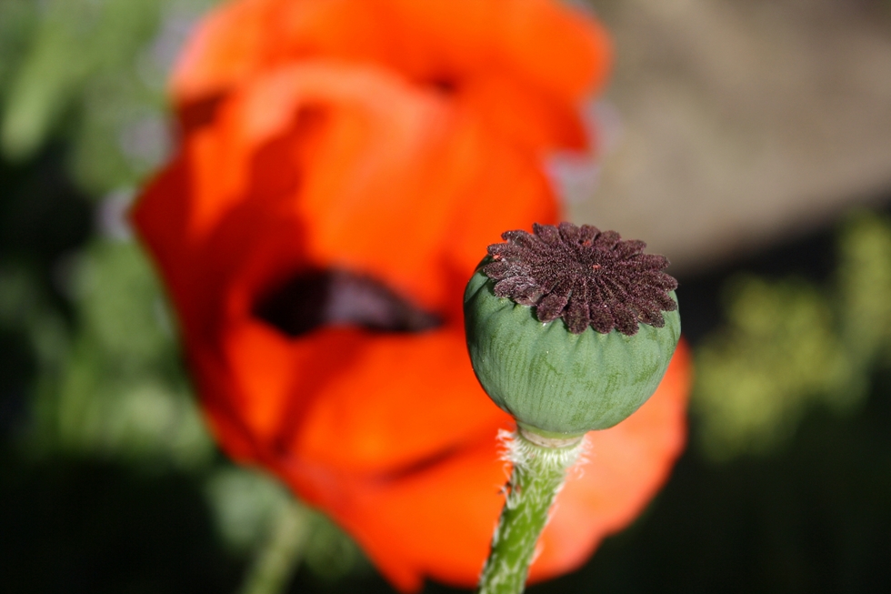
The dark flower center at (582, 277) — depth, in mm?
Looks like 171 millimetres.

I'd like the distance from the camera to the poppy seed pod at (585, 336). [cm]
Looks like 16.8 centimetres.

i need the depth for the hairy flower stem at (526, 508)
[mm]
It's roughly 180 millimetres from the lens.

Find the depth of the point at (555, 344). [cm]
About 16.9 centimetres.

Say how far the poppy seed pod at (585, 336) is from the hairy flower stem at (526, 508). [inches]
1.0 inches or so.

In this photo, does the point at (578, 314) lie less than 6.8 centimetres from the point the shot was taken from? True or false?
False

